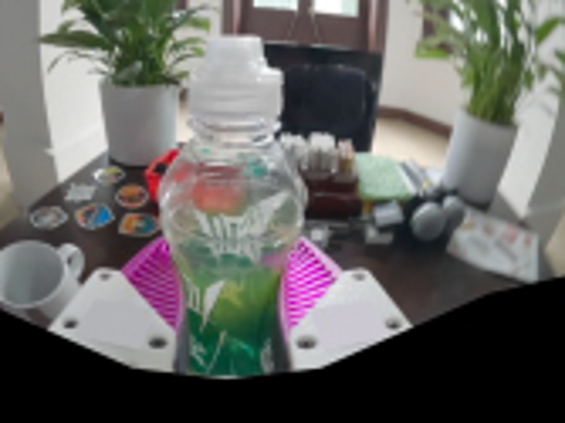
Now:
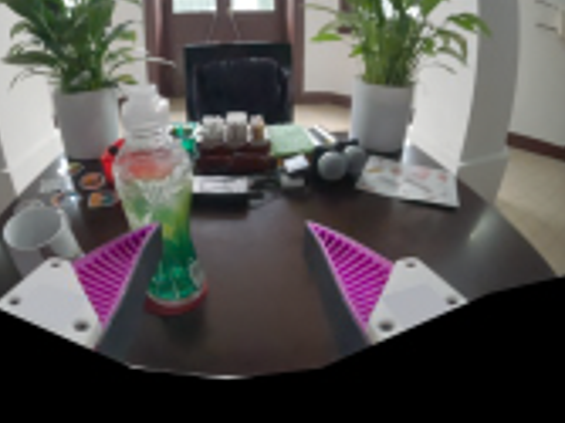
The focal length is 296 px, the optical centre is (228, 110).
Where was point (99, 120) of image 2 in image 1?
[153, 121]
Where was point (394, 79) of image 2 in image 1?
[500, 116]
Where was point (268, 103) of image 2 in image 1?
[353, 121]
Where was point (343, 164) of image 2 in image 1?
[441, 221]
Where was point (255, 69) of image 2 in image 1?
[341, 79]
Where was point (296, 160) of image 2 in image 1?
[388, 210]
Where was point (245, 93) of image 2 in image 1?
[327, 105]
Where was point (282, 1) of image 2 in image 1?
[365, 7]
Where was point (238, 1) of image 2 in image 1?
[320, 2]
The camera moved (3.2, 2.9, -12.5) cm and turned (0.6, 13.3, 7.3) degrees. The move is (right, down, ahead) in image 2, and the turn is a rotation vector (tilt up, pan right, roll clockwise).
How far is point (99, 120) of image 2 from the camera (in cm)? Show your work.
Same point in image 1: (153, 121)
Lens distortion: too large to triangulate
Depth by eye: about 59.7 cm
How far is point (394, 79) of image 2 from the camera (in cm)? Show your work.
Same point in image 1: (500, 116)
Lens distortion: too large to triangulate
Depth by eye: about 60.0 cm
